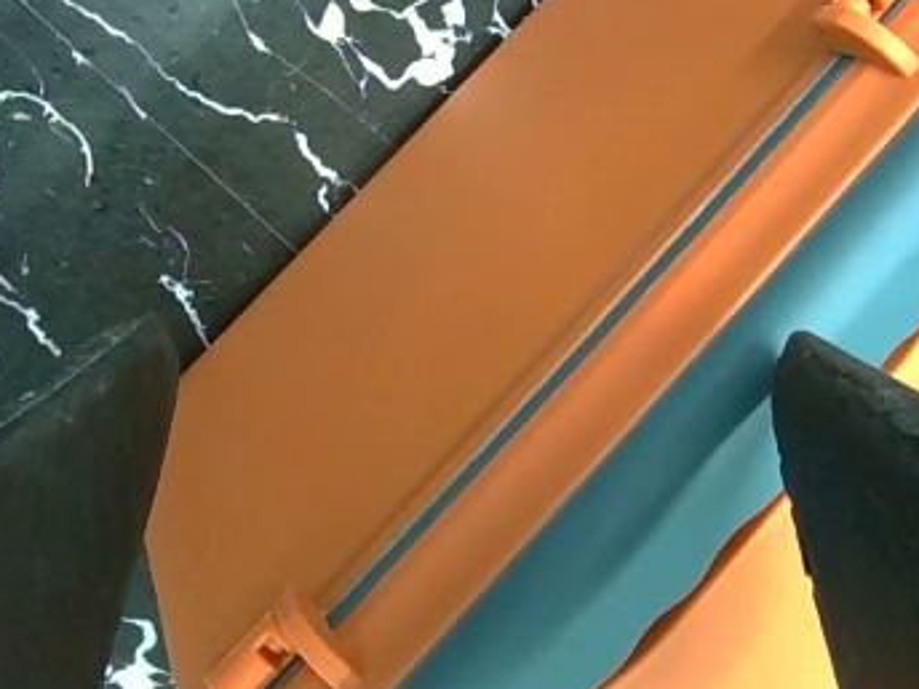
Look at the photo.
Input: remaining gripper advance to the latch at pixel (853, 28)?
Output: 4.7 cm
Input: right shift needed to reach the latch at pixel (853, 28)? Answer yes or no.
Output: Yes
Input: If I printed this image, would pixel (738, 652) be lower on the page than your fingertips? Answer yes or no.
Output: Yes
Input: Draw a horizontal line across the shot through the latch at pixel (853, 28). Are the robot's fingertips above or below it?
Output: Below
